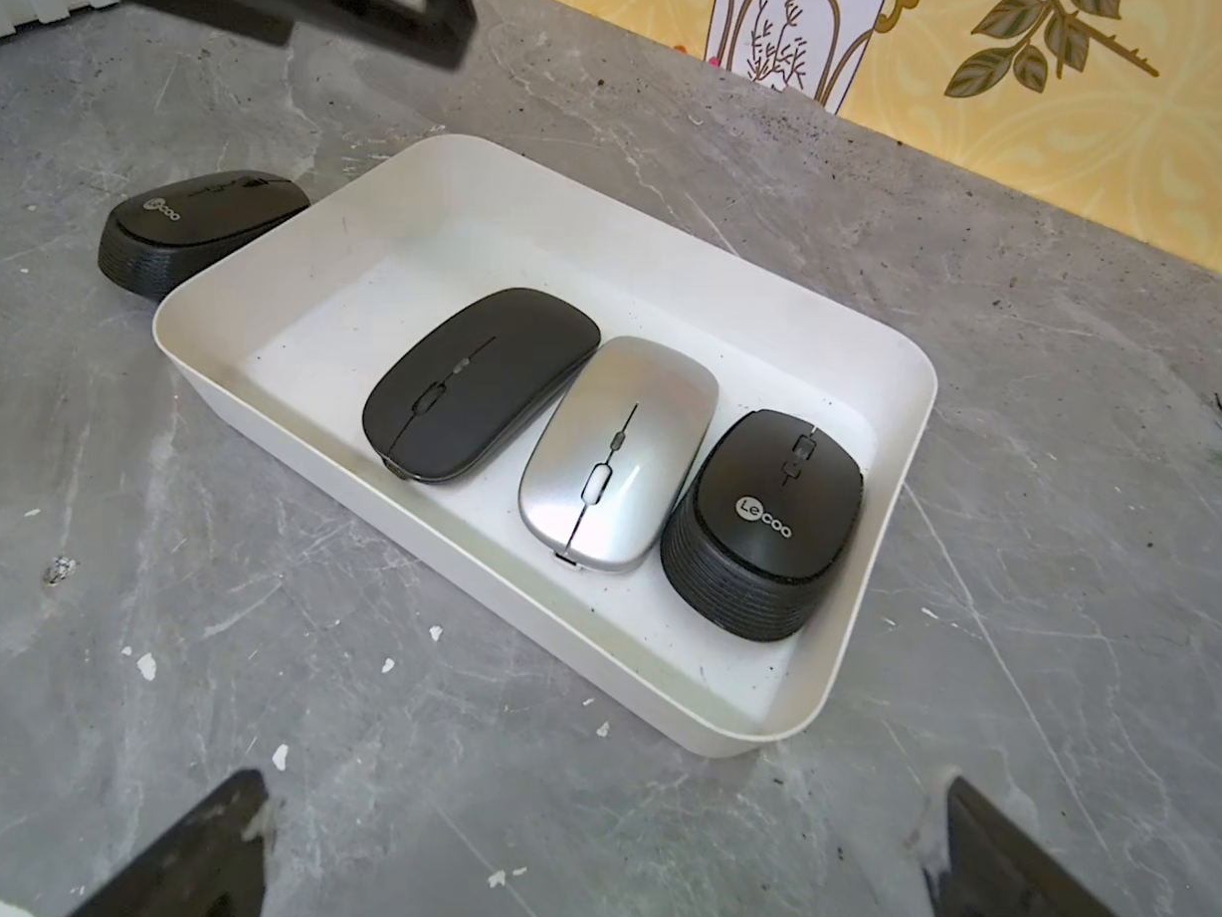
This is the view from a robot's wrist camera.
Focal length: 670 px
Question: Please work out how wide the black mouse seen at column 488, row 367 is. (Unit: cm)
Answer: Just about 5.8 centimeters.

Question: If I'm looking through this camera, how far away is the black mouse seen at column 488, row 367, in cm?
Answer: 28.5 centimeters or so.

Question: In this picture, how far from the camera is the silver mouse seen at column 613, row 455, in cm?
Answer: It's 26.0 centimeters away.

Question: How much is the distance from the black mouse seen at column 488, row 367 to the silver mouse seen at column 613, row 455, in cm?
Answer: 6.7 centimeters or so.

